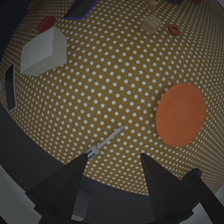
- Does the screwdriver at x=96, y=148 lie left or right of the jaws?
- left
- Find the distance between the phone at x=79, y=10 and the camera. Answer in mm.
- 146 mm
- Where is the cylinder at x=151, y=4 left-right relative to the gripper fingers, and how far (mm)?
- right by 88 mm
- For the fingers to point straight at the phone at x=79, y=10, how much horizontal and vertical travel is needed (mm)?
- left by 95 mm, up by 322 mm
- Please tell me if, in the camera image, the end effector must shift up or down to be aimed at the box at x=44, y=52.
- up
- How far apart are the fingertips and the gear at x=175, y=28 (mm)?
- 318 mm
